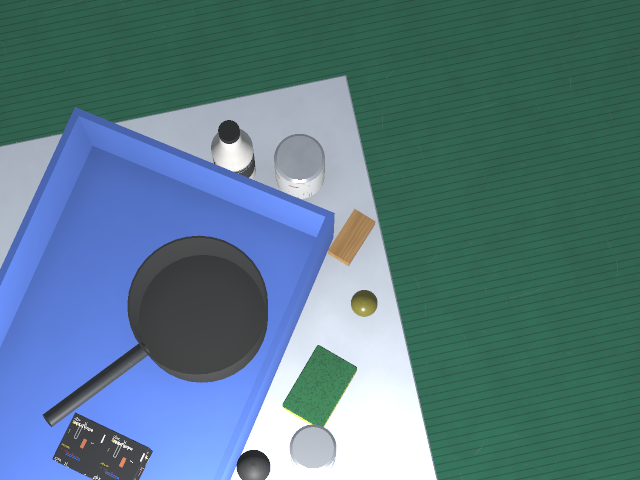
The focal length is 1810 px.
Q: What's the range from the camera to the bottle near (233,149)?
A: Approximately 2.55 meters
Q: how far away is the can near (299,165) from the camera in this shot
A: Approximately 2.62 meters
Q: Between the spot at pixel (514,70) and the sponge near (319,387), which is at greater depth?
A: The spot at pixel (514,70)
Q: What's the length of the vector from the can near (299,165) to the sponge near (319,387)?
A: Approximately 0.32 meters
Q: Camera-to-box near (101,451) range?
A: Approximately 2.58 meters
